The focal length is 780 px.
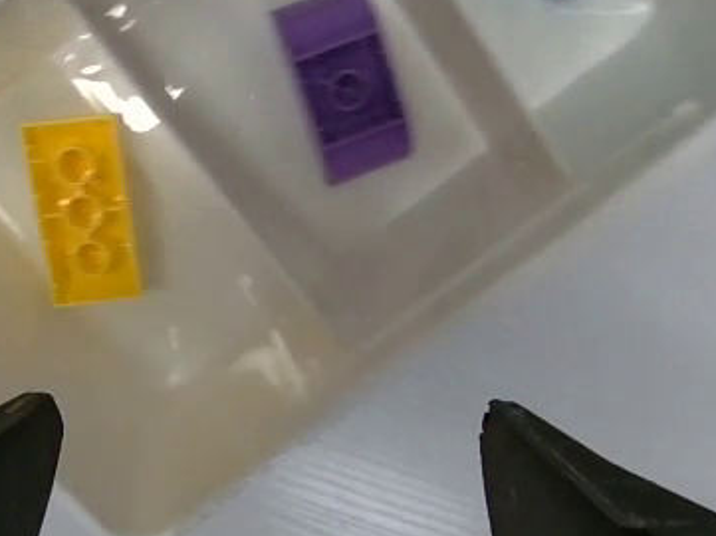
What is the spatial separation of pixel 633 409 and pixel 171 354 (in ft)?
0.66

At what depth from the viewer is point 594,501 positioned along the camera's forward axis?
9.4 cm

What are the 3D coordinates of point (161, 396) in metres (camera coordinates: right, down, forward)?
(-0.077, 0.050, 0.299)

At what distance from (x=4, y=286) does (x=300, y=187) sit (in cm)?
11.1

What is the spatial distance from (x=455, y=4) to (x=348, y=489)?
199mm

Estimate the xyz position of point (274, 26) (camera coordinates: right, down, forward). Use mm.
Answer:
(-30, -84, 277)

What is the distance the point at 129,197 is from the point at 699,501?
0.951 feet

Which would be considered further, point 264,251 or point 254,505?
point 254,505

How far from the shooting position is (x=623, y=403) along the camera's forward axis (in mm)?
347

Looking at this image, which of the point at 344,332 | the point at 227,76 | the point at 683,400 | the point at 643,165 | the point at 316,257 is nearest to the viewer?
the point at 643,165

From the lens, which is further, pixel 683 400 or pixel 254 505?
pixel 683 400

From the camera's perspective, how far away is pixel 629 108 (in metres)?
0.26

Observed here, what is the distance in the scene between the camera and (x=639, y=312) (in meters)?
0.34

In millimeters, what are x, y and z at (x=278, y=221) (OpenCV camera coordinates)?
(-30, -17, 295)

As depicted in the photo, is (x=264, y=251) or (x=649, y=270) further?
(x=649, y=270)

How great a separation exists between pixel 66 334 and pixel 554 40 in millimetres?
207

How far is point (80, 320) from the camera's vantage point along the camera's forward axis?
0.28 meters

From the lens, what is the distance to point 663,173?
220mm

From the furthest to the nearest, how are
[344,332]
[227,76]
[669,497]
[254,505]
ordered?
1. [254,505]
2. [227,76]
3. [344,332]
4. [669,497]

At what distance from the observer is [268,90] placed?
0.28m

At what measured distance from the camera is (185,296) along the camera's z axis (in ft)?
0.97

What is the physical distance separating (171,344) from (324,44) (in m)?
0.13

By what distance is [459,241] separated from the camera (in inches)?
10.09
